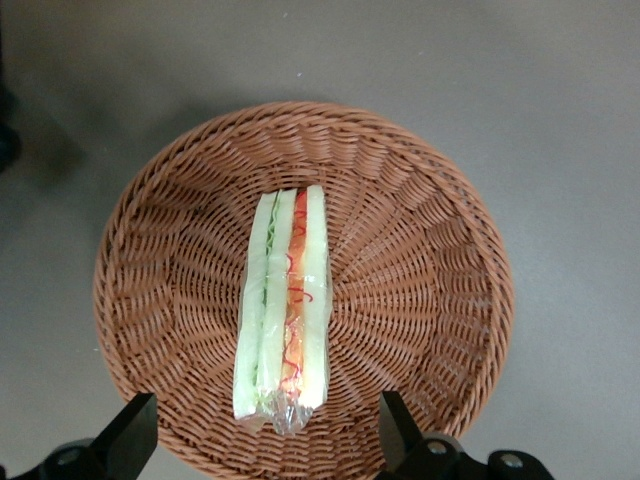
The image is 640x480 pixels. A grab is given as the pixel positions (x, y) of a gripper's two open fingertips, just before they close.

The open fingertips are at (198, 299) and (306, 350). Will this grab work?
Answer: No

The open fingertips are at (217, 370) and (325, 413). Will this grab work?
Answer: Yes

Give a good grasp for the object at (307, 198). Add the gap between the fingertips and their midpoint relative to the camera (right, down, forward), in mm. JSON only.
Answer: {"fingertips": [[216, 350], [350, 341]], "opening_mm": 78, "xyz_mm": [-23, 58, 222]}

